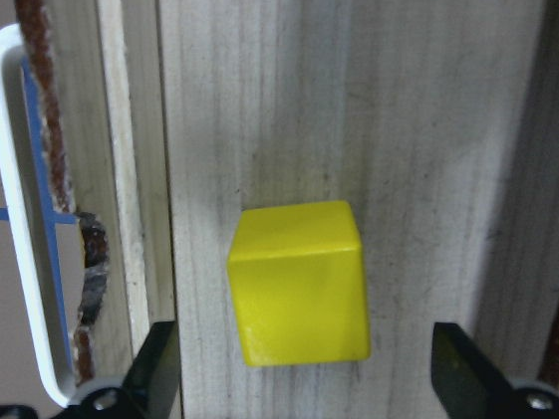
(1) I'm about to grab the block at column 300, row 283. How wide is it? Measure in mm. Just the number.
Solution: 49
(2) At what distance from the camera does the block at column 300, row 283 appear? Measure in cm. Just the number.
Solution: 17.0
